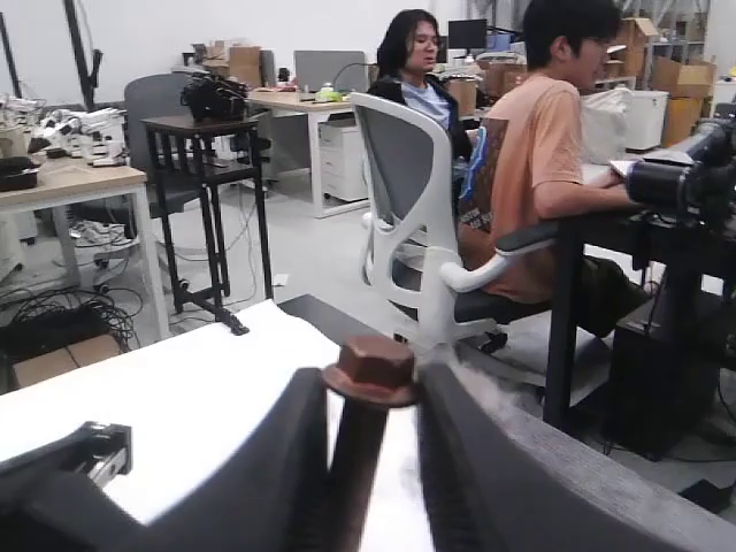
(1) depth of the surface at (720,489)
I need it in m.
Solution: approximately 1.458 m
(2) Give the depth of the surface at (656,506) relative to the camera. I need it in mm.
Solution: approximately 509 mm
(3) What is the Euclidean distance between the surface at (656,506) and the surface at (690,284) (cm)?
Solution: approximately 135.1 cm
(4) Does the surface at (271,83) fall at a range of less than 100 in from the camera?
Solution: no
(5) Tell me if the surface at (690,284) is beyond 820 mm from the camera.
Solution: yes
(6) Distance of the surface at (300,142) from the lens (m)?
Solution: approximately 4.531 m
